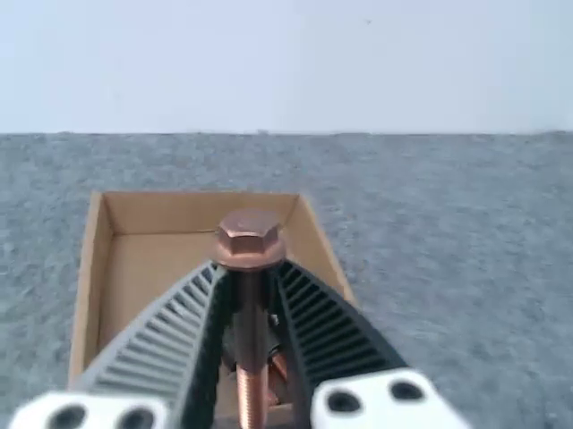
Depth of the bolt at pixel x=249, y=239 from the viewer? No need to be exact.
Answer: 11 cm
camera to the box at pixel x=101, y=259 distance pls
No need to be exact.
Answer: 25 cm
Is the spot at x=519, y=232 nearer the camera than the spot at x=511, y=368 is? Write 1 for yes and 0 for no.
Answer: 0
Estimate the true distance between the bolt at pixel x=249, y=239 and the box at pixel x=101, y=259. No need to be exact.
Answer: 17 cm
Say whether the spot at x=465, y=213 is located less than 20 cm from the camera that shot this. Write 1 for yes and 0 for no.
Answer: 0
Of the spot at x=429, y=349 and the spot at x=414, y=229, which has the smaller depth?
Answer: The spot at x=429, y=349
